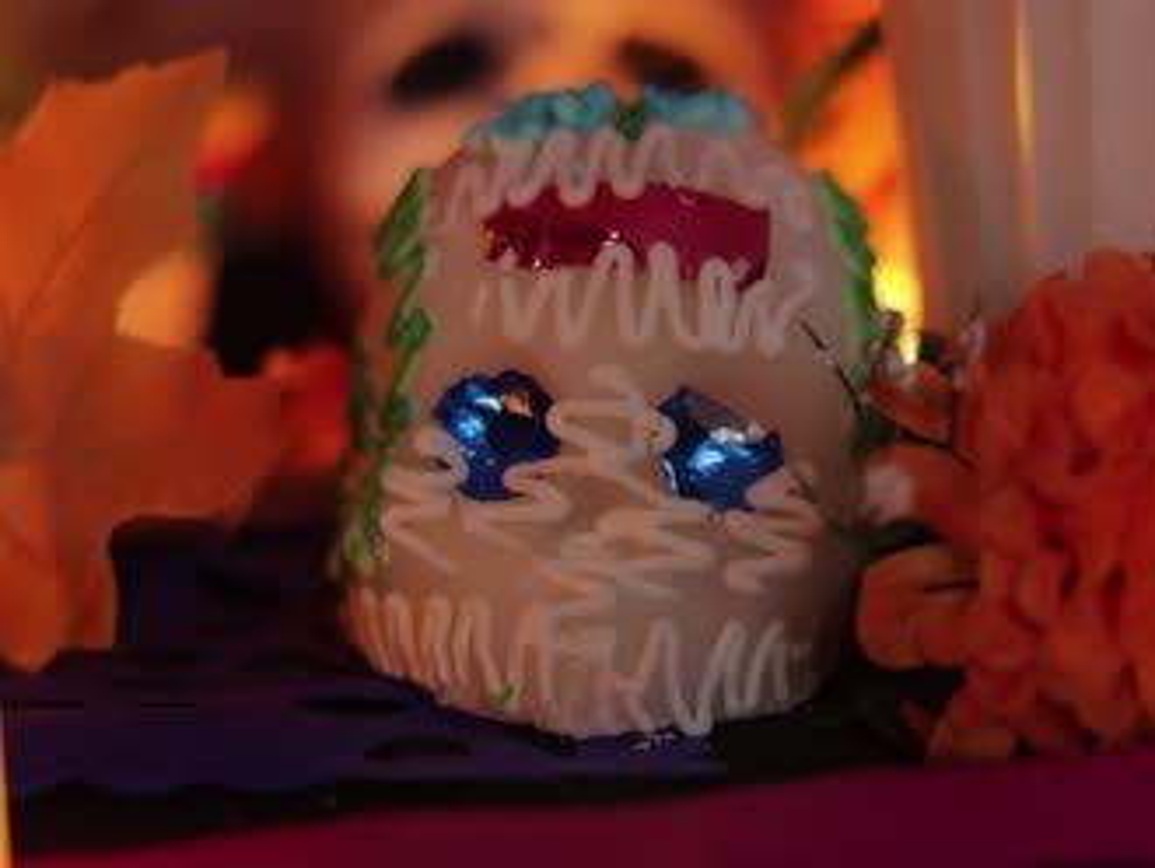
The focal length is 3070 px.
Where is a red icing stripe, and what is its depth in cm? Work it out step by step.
Location: (635, 229)
Endpoints: (484, 225), (768, 236)
Size in the image = √((768 - 484)² + (236 - 225)²) = 284 px
True size ≈ 3.3 cm
Distance = focal length × true size / size in the image = 3070 × 3.3 / 284 = 35.7 cm
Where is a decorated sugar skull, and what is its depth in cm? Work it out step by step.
Location: (610, 421)
Endpoints: (575, 729), (645, 92)
Size in the image = √((645 - 575)² + (729 - 92)²) = 641 px
True size ≈ 7.4 cm
Distance = focal length × true size / size in the image = 3070 × 7.4 / 641 = 35.4 cm
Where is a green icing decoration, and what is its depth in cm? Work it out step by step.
Location: (397, 397)
Endpoints: (355, 575), (421, 173)
Size in the image = √((421 - 355)² + (575 - 173)²) = 407 px
True size ≈ 4.9 cm
Distance = focal length × true size / size in the image = 3070 × 4.9 / 407 = 37.0 cm
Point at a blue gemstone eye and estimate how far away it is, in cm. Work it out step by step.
Location: (495, 428)
Endpoints: (491, 498), (502, 372)
Size in the image = √((502 - 491)² + (498 - 372)²) = 126 px
True size ≈ 1.4 cm
Distance = focal length × true size / size in the image = 3070 × 1.4 / 126 = 34.1 cm
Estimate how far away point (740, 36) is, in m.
0.447
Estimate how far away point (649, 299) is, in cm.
35.3
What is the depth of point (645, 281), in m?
0.354
